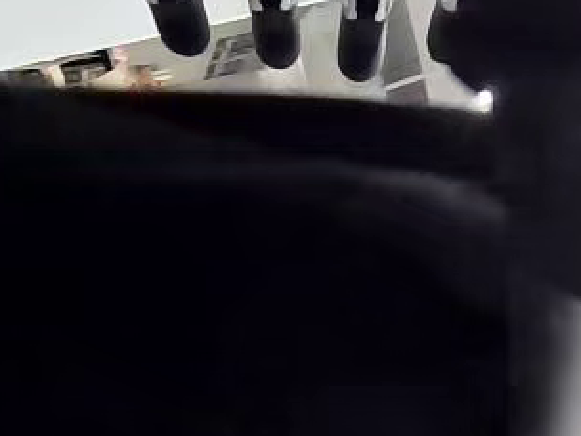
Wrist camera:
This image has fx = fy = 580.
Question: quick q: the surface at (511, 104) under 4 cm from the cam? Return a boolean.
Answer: False

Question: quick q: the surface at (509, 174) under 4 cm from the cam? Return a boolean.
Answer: False

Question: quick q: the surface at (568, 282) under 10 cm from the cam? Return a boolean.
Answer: True

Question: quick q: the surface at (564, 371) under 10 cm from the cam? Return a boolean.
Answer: True

